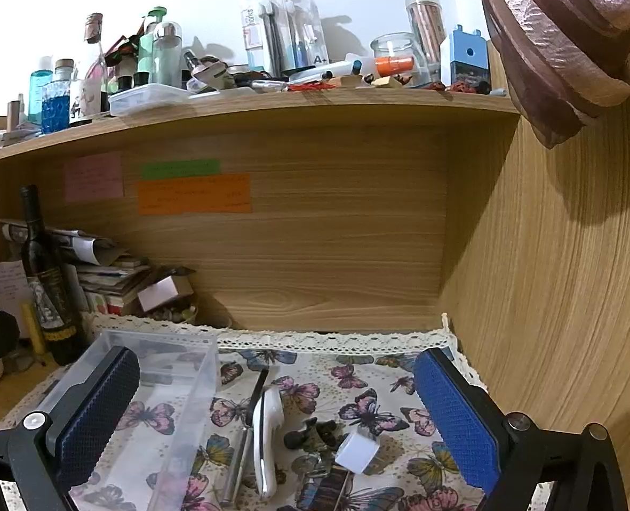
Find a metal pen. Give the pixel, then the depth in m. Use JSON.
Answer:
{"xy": [239, 467], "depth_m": 0.263}

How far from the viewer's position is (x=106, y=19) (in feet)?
1.379

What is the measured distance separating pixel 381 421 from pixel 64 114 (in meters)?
0.542

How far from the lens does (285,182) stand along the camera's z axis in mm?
499

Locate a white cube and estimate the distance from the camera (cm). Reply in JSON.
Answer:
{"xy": [357, 451], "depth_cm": 26.3}

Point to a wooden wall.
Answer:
(593, 280)

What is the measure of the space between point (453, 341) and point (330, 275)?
0.732ft

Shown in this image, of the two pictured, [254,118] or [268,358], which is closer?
[254,118]

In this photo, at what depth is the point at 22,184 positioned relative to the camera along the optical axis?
43.9cm

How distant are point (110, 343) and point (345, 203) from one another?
397mm

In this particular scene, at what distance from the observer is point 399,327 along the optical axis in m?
0.555

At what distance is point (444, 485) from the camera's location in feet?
0.784

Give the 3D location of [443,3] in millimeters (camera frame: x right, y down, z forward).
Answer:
(237, -427, 411)

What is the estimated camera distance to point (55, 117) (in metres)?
0.297

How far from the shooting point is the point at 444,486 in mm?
238

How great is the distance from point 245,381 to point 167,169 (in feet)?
1.169

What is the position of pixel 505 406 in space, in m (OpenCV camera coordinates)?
(0.205, 0.154, 0.278)

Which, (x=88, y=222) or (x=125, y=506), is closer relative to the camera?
(x=125, y=506)

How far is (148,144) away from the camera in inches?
18.94
